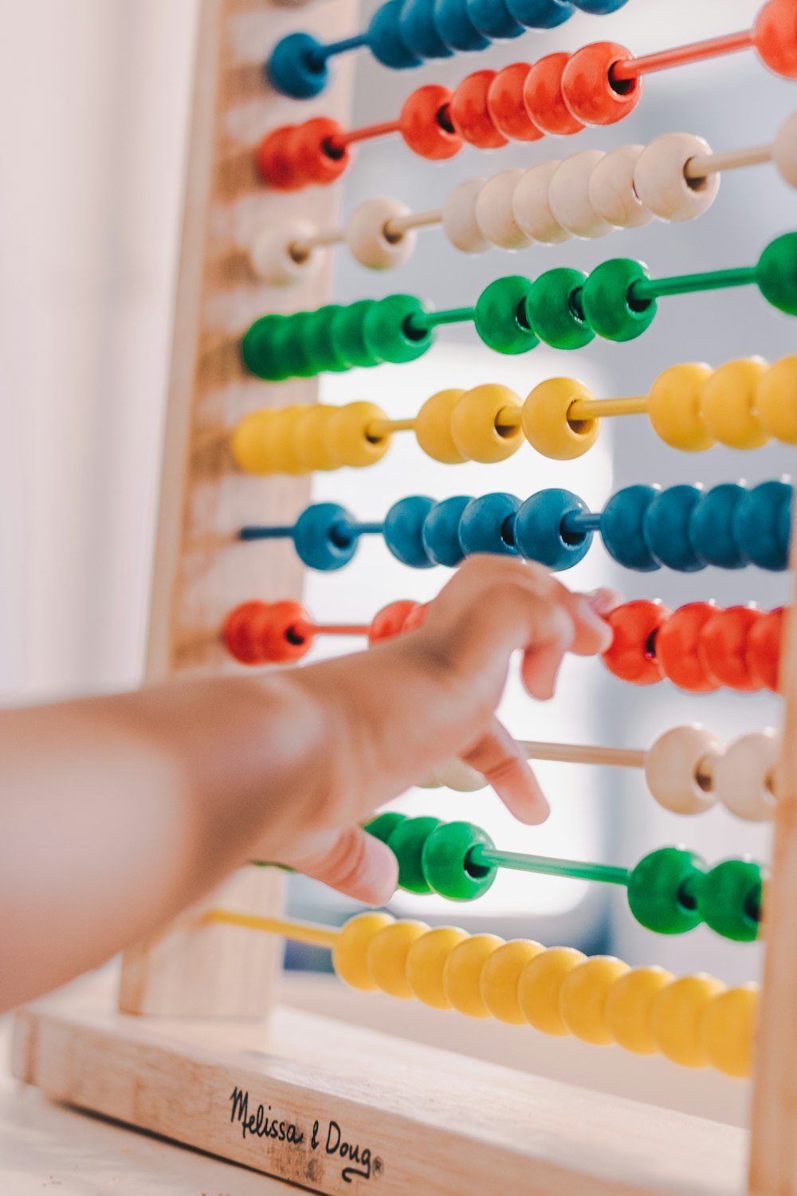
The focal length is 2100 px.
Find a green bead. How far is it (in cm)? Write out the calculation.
Position in the image: (667, 890)
Opposite edges: (660, 933), (673, 847)
Span in the image = √((673 - 660)² + (933 - 847)²) = 87 px
Real span ≈ 2.0 cm
Depth = focal length × real span / span in the image = 2100 × 2.0 / 87 = 48.3 cm
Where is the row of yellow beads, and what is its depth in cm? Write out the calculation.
Position in the image: (551, 989)
Opposite edges: (336, 942), (751, 1032)
Span in the image = √((751 - 336)² + (1032 - 942)²) = 425 px
Real span ≈ 10.2 cm
Depth = focal length × real span / span in the image = 2100 × 10.2 / 425 = 50.4 cm
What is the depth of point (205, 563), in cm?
60.4
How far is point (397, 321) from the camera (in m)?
0.564
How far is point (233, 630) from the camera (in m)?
0.601
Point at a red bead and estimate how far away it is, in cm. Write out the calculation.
Position in the image: (686, 647)
Opposite edges: (686, 604), (691, 693)
Span in the image = √((691 - 686)² + (693 - 604)²) = 89 px
Real span ≈ 2.0 cm
Depth = focal length × real span / span in the image = 2100 × 2.0 / 89 = 47.2 cm
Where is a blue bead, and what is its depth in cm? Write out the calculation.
Position in the image: (629, 528)
Opposite edges: (627, 485), (630, 568)
Span in the image = √((630 - 627)² + (568 - 485)²) = 83 px
Real span ≈ 1.9 cm
Depth = focal length × real span / span in the image = 2100 × 1.9 / 83 = 48.1 cm
